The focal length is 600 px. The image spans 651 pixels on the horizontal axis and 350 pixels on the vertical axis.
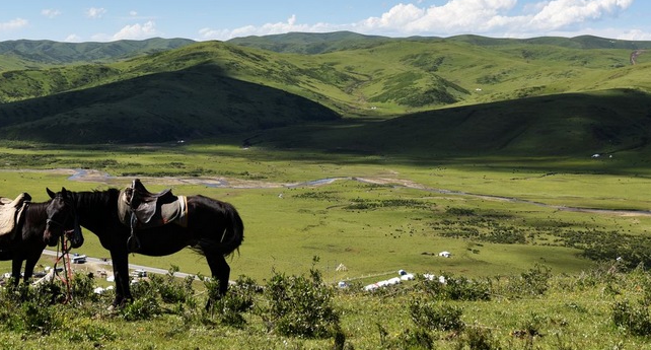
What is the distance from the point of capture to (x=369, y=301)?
2475cm

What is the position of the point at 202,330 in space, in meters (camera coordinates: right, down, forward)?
(-3.59, 4.49, 17.34)

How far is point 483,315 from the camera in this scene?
21499 mm

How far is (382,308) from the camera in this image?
2269 cm

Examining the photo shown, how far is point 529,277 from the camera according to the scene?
35.4 metres

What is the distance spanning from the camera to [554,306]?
74.3 ft

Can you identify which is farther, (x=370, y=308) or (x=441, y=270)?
(x=441, y=270)

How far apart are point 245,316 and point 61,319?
5.87 meters

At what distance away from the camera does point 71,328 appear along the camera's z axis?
649 inches

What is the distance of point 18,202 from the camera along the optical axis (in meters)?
20.9

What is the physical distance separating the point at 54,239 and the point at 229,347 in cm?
785

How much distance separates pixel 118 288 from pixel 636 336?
15599mm

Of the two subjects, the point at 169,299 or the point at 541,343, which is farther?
the point at 169,299

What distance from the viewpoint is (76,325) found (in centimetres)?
1676

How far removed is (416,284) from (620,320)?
14863mm

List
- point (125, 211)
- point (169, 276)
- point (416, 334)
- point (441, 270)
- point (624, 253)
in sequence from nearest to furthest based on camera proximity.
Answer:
point (416, 334) → point (125, 211) → point (169, 276) → point (441, 270) → point (624, 253)

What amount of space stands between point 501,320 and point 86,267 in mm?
52260

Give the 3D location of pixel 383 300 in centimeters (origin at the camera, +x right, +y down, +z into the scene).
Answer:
(233, 517, 2537)

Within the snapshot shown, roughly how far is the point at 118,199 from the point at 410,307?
1038cm

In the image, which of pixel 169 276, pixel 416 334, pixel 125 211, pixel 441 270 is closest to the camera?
pixel 416 334

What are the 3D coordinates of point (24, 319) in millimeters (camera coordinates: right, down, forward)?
(-8698, 4182, 16821)

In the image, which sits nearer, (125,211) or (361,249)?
(125,211)

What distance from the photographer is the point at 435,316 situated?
18.8 m
